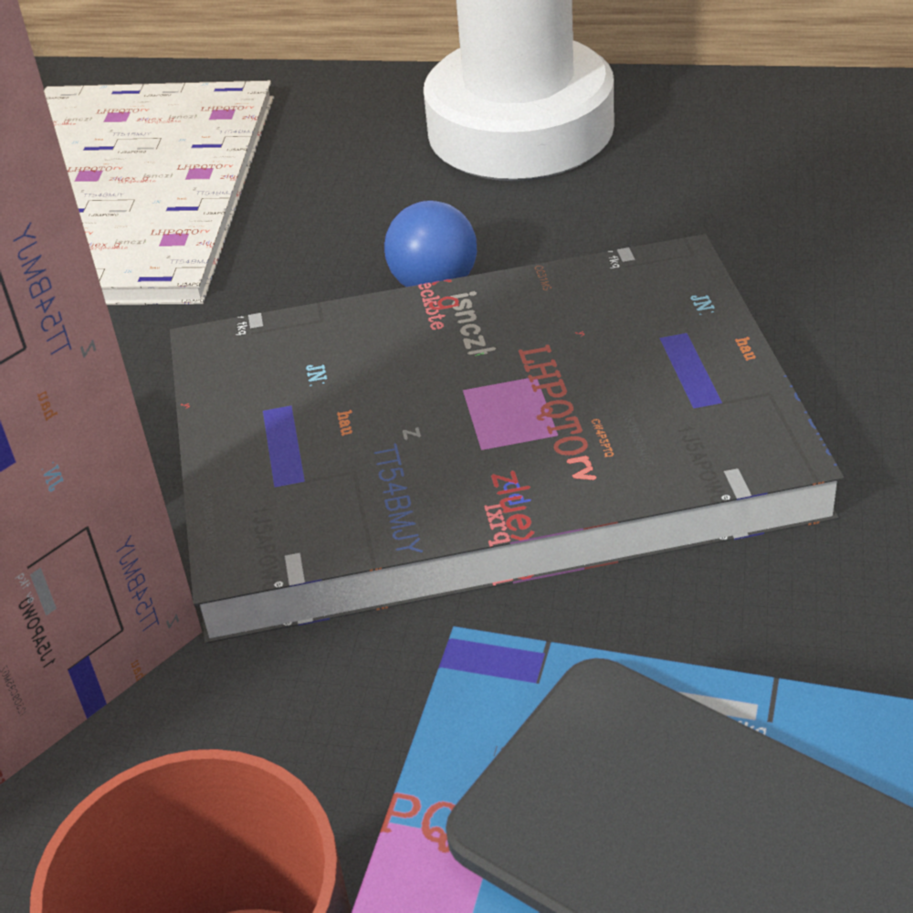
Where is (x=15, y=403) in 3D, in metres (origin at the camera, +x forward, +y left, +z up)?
(0.452, 0.132, 0.016)

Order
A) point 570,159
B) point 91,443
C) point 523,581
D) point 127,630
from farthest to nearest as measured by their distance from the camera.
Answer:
1. point 570,159
2. point 523,581
3. point 127,630
4. point 91,443

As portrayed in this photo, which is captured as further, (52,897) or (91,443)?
(91,443)

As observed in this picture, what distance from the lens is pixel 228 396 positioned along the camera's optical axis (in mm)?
631

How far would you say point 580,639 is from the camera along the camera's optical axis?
0.549 m

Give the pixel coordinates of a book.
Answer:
(483,435)

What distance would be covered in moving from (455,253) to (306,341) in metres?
0.082

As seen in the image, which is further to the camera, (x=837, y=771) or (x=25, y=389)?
(x=25, y=389)

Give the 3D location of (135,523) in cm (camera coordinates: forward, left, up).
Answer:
(51.2, 10.9, -2.3)

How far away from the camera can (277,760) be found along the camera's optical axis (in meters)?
0.520

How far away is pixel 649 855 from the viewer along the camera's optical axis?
14.64 inches

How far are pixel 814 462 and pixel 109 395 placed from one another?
26.6 cm

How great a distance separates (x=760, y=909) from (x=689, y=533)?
23.0 cm

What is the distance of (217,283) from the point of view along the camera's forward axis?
729 mm

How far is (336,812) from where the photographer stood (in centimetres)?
50.2

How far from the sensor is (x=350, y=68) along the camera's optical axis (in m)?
0.877

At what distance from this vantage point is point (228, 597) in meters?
0.547

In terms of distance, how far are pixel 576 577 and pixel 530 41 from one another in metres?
0.303
